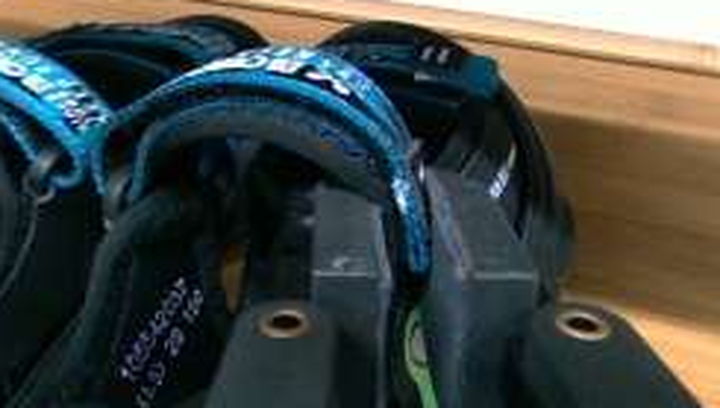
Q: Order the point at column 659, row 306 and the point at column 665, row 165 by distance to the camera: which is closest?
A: point at column 659, row 306
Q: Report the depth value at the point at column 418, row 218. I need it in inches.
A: 3.5
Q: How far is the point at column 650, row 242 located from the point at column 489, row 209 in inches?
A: 5.7
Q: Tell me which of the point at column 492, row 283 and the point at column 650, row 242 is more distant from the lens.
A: point at column 650, row 242
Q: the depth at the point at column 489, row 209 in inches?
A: 3.5
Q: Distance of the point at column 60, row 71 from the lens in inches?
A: 5.1
